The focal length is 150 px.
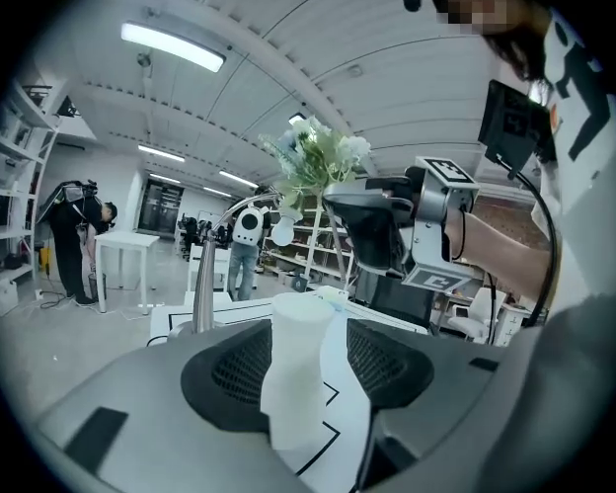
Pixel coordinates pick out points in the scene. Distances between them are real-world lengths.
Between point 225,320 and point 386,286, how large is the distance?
118.7 centimetres

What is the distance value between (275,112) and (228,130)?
1.19 meters

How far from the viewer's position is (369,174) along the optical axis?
2648mm

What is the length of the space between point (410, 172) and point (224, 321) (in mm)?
524

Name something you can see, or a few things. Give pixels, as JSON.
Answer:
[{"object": "white vase", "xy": [297, 371]}]

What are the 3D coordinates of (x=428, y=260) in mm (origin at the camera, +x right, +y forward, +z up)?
(109, 113, -13)

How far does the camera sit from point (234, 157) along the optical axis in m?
3.24

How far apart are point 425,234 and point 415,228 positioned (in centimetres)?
1.2

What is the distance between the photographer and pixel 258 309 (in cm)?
49.5

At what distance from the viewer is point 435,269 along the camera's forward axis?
0.358 feet

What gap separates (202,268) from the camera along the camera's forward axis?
225 millimetres

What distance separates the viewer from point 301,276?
3.24 meters

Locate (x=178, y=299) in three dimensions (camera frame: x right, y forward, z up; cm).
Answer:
(-176.9, 159.4, -73.0)

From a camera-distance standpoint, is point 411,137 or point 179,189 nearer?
point 411,137

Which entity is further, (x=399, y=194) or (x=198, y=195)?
(x=198, y=195)

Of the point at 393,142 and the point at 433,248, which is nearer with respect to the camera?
the point at 433,248

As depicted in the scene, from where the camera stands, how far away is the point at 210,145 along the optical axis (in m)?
2.72

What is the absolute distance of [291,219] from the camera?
0.31m
